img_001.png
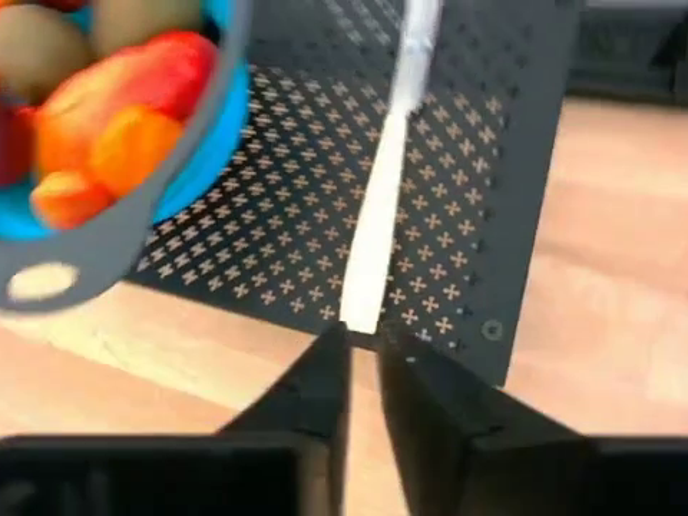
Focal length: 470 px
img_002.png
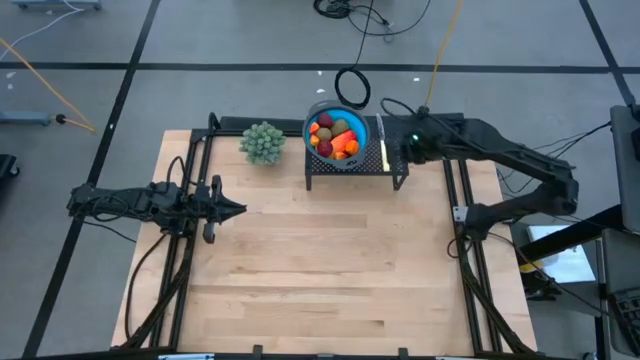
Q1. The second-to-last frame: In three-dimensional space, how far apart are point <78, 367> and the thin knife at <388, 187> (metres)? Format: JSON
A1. {"result_m": 0.346}

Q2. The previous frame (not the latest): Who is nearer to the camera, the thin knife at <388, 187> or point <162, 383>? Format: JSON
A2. {"result": "thin knife at <388, 187>"}

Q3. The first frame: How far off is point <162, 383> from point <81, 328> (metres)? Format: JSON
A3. {"result_m": 0.101}

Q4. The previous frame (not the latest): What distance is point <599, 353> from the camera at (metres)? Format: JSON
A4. {"result_m": 0.330}

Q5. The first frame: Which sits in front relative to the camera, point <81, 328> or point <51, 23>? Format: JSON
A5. {"result": "point <51, 23>"}

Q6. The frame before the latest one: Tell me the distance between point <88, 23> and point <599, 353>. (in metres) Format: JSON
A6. {"result_m": 0.378}

